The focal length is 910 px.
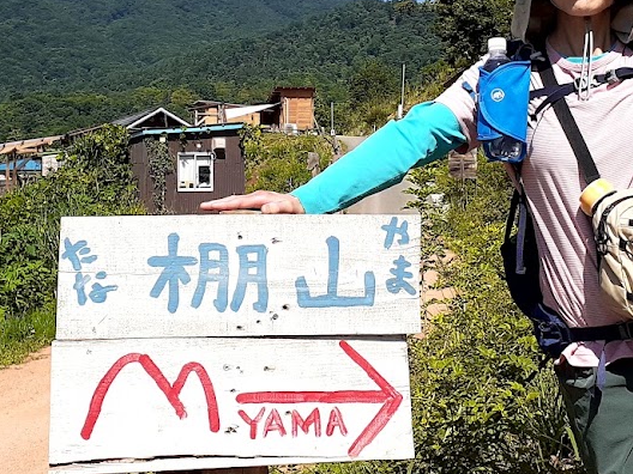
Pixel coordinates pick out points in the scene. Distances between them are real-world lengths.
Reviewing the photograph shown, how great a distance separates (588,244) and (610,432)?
33cm

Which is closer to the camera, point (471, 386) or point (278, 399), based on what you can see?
point (278, 399)

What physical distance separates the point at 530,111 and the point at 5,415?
4.77m

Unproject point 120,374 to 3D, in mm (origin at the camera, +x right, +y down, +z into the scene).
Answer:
(-316, 217, 1523)

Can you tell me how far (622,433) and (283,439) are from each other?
1.96ft

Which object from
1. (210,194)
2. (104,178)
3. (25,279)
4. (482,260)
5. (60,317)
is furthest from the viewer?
(210,194)

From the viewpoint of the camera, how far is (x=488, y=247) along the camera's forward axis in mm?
3523

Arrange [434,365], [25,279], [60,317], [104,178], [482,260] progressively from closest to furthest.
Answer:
1. [60,317]
2. [434,365]
3. [482,260]
4. [25,279]
5. [104,178]

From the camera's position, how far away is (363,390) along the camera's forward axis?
5.15 feet

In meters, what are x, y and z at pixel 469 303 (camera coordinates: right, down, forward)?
(0.53, 0.22, 3.24)

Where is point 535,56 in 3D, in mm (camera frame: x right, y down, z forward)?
(413, -340, 1692)

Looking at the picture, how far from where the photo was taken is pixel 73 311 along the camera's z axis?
1.50 meters

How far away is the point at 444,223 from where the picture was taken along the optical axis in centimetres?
493

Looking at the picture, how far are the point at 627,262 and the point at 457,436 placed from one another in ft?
5.25

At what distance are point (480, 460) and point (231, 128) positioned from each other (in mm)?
20936

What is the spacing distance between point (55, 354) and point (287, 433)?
40 centimetres

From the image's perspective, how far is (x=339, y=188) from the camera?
1.63 meters

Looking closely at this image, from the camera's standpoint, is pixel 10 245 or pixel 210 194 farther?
pixel 210 194

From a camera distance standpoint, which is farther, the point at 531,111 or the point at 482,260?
the point at 482,260

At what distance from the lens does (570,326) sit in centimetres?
167

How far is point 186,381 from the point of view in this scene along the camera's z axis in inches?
60.8

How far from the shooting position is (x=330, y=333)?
1.56 m

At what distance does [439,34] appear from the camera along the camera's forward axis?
29044 mm
